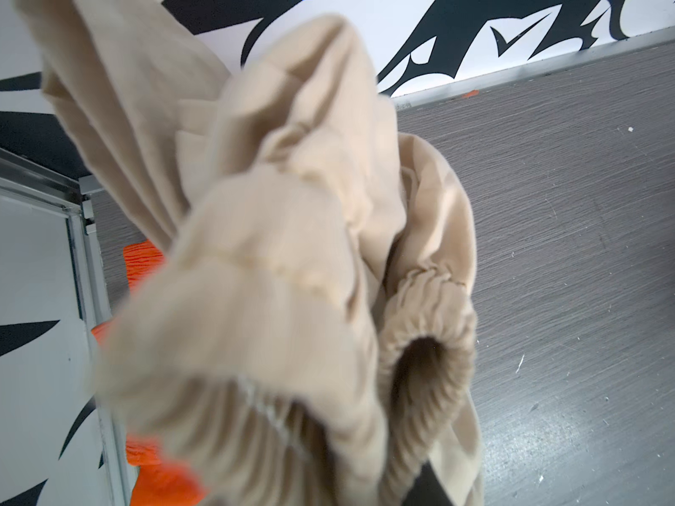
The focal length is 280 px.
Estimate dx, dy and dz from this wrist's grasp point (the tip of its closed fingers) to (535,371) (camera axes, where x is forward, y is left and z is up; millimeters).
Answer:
(232, -234, -87)

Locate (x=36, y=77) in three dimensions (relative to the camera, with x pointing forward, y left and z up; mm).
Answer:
(254, 249, 136)

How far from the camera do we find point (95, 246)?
0.371 meters

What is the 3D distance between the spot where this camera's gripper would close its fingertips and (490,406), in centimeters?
30.9

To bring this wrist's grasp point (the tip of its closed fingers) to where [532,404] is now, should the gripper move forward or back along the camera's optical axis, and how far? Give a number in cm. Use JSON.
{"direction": "forward", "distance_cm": 22.7}

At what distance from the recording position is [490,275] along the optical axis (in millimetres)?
344

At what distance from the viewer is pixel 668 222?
1.164 feet

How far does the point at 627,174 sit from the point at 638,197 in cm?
3.4

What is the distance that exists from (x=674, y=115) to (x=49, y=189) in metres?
0.849

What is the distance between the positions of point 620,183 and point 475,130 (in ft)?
0.714

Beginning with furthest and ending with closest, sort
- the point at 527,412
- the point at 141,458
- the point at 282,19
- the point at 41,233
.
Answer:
the point at 41,233, the point at 527,412, the point at 141,458, the point at 282,19

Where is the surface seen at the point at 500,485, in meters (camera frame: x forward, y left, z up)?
(0.311, -0.184, -0.245)

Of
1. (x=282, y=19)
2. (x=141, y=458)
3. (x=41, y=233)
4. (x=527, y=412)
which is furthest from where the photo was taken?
(x=41, y=233)

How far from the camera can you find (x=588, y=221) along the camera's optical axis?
0.355m

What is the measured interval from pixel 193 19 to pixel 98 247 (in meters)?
0.264

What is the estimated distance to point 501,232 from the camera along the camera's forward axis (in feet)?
1.157

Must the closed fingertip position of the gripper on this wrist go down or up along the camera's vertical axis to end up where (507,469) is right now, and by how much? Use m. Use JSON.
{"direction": "down", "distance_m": 0.182}

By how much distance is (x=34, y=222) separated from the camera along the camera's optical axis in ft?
1.160

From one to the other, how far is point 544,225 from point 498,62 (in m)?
0.234

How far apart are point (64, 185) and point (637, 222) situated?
0.742 meters

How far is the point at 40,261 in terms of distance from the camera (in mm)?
350

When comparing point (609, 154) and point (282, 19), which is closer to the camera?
point (282, 19)

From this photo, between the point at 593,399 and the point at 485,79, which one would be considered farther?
the point at 485,79

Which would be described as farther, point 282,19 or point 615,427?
point 615,427

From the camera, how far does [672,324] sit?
0.335 meters

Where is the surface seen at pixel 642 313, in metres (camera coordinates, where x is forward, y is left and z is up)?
(0.337, -0.396, -0.074)

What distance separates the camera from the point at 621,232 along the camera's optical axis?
353mm
